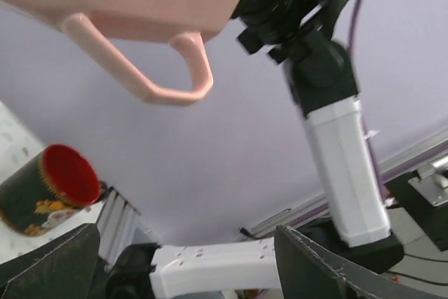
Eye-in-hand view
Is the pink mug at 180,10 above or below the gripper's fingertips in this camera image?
above
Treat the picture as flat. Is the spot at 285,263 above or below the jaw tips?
below
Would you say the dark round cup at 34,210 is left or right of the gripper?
left
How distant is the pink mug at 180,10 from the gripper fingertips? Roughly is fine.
11 cm
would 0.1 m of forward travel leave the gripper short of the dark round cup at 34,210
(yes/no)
yes
